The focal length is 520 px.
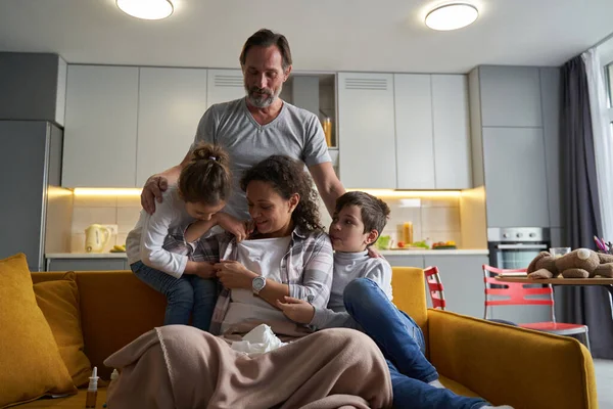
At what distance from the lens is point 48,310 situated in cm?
173

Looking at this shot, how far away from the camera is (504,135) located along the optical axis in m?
4.70

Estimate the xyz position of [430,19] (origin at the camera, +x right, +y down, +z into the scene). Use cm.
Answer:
(91, -135, 376)

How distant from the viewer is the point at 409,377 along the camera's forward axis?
1.35 metres

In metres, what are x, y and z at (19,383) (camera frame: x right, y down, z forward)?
(-0.81, 0.51, 1.46)

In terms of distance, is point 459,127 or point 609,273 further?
point 459,127

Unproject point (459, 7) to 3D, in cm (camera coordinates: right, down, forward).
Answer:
(106, -137, 358)

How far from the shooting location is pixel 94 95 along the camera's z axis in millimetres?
4594

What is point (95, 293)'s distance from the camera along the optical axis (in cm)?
185

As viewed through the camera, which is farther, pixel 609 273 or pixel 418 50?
pixel 418 50

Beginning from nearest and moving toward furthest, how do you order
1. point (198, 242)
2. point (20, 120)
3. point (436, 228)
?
point (198, 242)
point (20, 120)
point (436, 228)

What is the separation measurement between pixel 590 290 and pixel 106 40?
4.46m

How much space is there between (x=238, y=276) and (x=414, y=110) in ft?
11.9

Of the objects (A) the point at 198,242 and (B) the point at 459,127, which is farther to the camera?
(B) the point at 459,127

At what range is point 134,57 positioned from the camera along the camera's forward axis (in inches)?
178

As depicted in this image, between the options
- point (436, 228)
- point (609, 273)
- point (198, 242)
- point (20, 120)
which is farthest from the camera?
point (436, 228)

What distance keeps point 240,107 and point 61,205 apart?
3.24 m

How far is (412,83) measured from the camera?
489 cm

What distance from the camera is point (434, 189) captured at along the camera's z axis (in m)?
4.84

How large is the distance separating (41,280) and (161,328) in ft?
2.94

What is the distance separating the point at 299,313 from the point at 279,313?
81 millimetres

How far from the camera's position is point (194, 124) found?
15.3 feet

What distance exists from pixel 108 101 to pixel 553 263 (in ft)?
12.5
